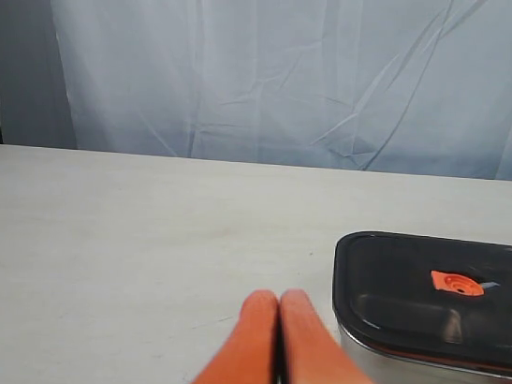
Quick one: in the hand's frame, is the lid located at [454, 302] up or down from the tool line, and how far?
down: 4.2 inches

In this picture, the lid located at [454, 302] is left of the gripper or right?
right

